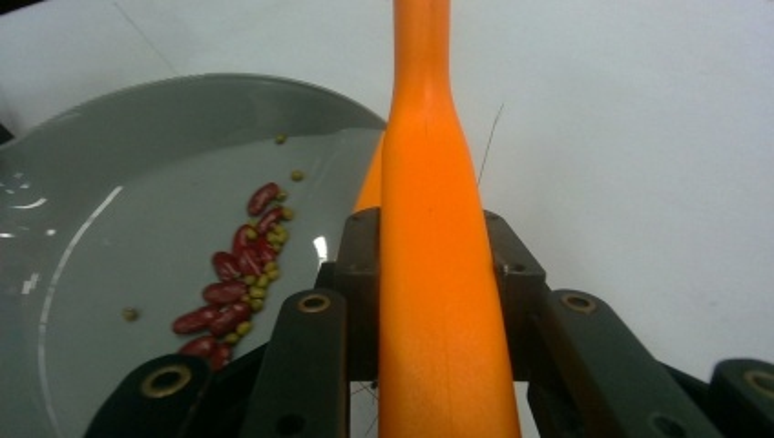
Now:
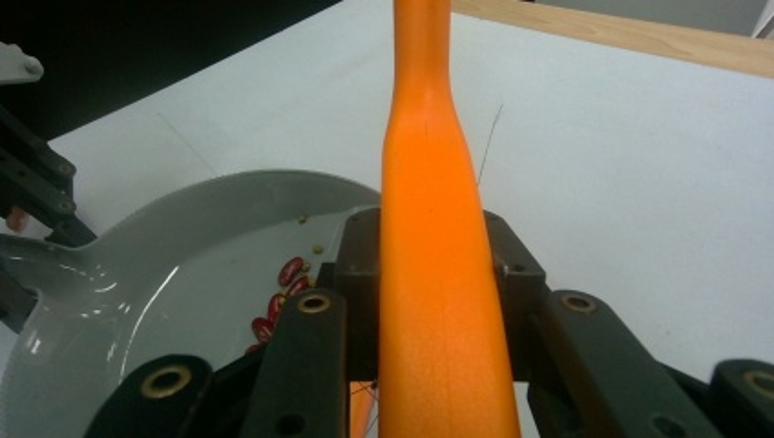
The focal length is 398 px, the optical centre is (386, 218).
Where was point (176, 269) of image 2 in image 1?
[120, 188]
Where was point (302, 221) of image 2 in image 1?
[279, 142]
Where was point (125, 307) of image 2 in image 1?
[51, 230]
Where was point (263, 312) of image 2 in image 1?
[227, 246]
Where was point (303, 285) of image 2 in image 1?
[277, 217]
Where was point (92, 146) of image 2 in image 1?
[28, 31]
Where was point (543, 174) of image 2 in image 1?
[574, 107]
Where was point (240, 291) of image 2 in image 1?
[199, 219]
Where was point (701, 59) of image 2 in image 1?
out of view
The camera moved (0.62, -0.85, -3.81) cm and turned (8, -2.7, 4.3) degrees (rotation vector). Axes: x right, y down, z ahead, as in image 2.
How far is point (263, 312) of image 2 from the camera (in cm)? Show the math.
Match in image 1: (227, 246)
Lens distortion: small
Corrected for the turn = (227, 246) rotated by (-8, 2.7, -4.3) degrees = (250, 313)
Parallax in x = 250 - 263 = -13 px
Pixels from centre = 250 - 386 = -136 px
Depth = (focal length * move right - pixels from centre * move ahead) / parallax = (398 * 0.62 - (-136) * (-3.81)) / (-13) = (246.76 - 518.16) / (-13) = -271.4 / (-13) = 20.9 cm
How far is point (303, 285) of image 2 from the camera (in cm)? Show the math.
Match in image 1: (277, 217)
Lens distortion: small
Corrected for the turn = (277, 217) rotated by (-8, 2.7, -4.3) degrees = (298, 280)
Parallax in x = 298 - 303 = -5 px, too small to triangulate
Depth by eye ~ 20.9 cm
